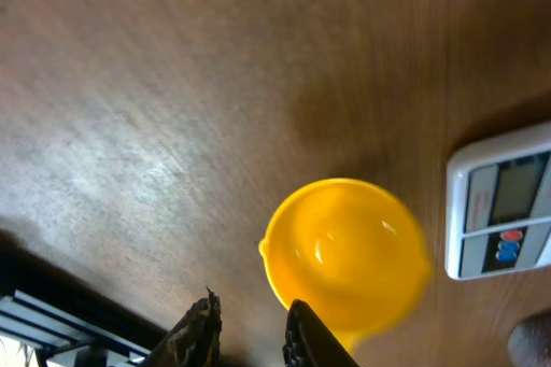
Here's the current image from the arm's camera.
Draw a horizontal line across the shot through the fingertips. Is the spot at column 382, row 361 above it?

no

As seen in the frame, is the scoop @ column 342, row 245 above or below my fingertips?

above

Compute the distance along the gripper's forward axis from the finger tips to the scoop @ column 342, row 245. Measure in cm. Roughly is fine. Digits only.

6

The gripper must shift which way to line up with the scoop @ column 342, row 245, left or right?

right

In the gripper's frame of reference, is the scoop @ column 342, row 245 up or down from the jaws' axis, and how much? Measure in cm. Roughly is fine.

down 2

